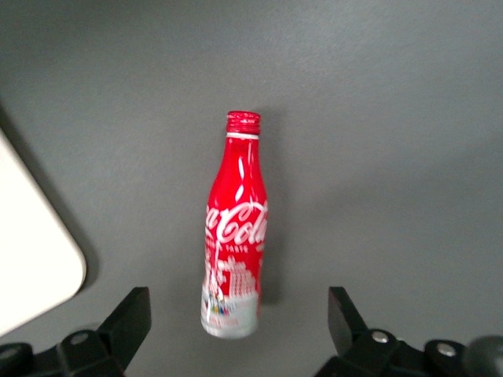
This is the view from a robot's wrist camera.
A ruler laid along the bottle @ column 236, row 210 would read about 0.18 m.
